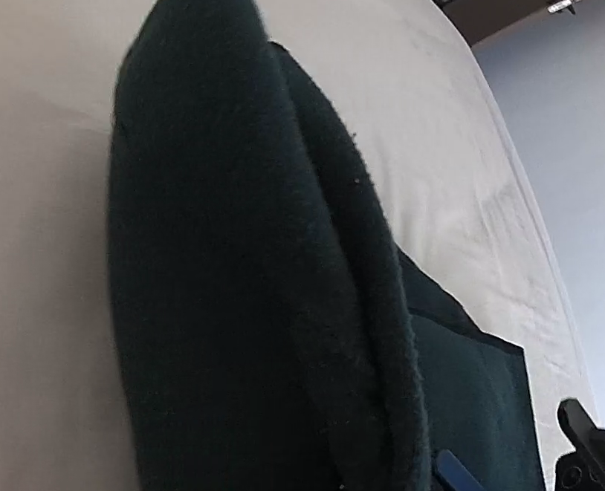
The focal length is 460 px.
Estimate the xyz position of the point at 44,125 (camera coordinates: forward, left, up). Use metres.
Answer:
(0.173, 0.113, 0.059)

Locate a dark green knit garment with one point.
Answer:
(244, 266)

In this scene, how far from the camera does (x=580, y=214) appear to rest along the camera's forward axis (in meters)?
1.286

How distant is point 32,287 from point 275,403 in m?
0.097

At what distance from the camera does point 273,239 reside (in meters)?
0.100

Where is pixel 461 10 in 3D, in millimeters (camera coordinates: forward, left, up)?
(1953, -704, 1212)

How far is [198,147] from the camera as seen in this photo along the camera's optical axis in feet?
0.360

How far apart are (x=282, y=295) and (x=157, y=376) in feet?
0.158

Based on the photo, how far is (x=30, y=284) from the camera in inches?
5.45

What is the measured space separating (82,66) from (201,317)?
0.167 meters

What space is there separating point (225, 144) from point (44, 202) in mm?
96

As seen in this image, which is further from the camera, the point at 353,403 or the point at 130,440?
the point at 130,440

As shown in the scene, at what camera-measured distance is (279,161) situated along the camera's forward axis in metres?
0.100

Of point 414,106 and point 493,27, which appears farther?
point 493,27

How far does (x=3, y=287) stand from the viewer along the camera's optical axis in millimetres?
130

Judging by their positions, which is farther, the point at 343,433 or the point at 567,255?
the point at 567,255

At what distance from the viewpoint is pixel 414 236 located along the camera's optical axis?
1.162ft

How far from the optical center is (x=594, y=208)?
125.3 centimetres
